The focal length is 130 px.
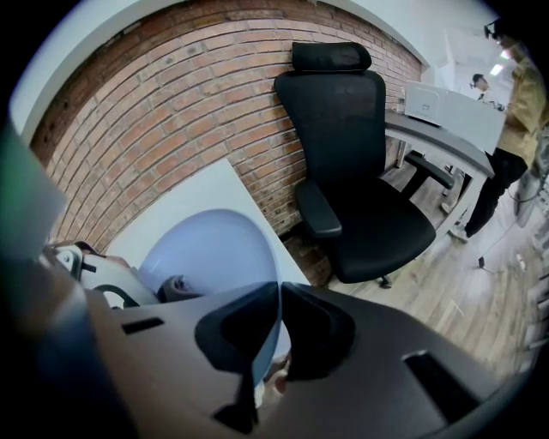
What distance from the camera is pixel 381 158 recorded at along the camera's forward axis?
526 mm

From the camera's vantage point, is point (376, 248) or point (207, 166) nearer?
point (376, 248)

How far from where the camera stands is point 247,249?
6.28 inches

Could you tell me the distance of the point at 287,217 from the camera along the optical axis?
0.919 meters

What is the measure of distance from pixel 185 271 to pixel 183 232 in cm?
6.6

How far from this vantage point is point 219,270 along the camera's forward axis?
168 mm

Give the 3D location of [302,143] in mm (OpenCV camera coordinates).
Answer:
(102, -316, 496)

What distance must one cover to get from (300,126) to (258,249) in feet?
1.727

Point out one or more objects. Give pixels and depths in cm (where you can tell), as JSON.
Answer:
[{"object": "black office chair", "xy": [360, 198], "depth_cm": 56.3}, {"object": "brick wall", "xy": [172, 112]}]

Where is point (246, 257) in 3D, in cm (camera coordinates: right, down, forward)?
(-4.0, 4.9, 15.7)

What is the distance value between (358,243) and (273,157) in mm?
536

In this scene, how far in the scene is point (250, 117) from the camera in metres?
0.442

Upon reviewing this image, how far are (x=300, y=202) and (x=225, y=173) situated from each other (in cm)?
25.0

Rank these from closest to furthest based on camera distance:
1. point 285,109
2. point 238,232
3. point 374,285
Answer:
point 238,232, point 285,109, point 374,285

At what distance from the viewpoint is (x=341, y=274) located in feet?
1.305

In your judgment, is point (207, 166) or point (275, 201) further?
point (275, 201)

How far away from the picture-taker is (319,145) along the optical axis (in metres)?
0.495

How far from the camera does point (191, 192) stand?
14.43 inches
